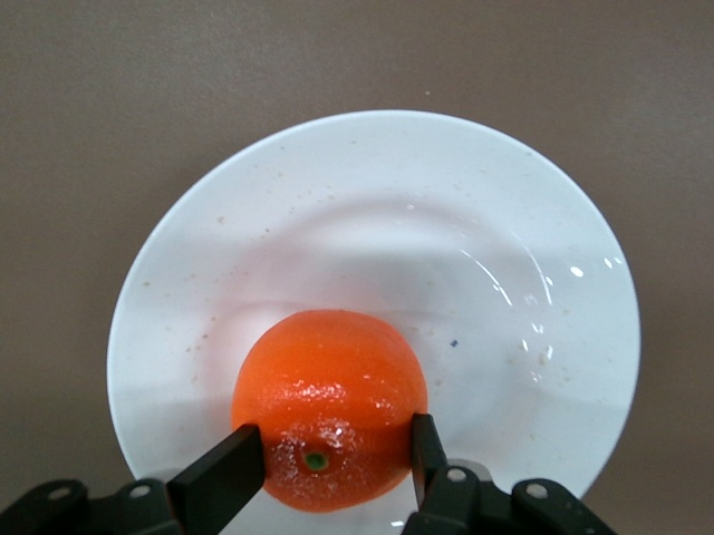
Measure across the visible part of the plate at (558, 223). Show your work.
Real size ≈ 21.3 cm
Opposite edges: (121, 287), (638, 310)
Size in the image = sqrt((638 - 121)^2 + (310 - 287)^2) = 518 px
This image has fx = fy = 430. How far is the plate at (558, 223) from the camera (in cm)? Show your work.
Depth = focal length * real size / size in the image = 430 * 21.3 / 518 = 17.7 cm
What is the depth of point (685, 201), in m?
0.22
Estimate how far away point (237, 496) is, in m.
0.13
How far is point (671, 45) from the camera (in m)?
0.20
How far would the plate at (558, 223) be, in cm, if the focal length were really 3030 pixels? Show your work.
Depth = focal length * real size / size in the image = 3030 * 21.3 / 518 = 124.6 cm
